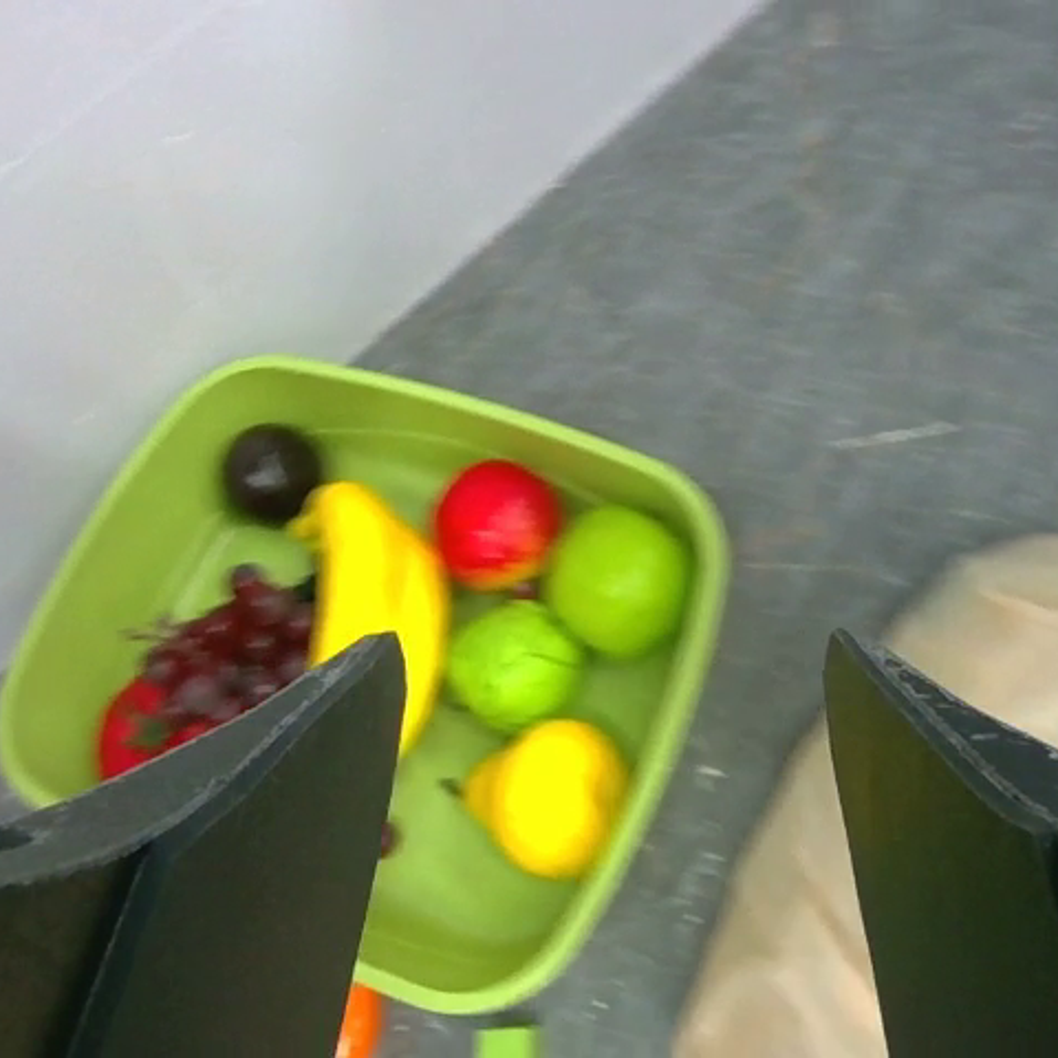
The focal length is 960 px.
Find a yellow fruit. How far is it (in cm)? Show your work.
Position in the image: (543, 792)
Endpoints: (499, 843), (615, 752)
Size in pixels = √((615 − 499)² + (843 − 752)²) = 147 px
Actual size ≈ 6.8 cm
Distance = focal length × actual size / size in pixels = 960 × 6.8 / 147 = 44.4 cm
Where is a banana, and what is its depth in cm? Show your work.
Position in the image: (380, 563)
Endpoints: (314, 628), (449, 603)
Size in pixels = √((449 − 314)² + (628 − 603)²) = 137 px
Actual size ≈ 7.0 cm
Distance = focal length × actual size / size in pixels = 960 × 7.0 / 137 = 49.1 cm
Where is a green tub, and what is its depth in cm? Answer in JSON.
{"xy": [477, 931], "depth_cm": 48.2}
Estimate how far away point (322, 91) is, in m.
0.525
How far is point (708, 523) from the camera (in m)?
0.467
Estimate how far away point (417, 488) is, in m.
0.592
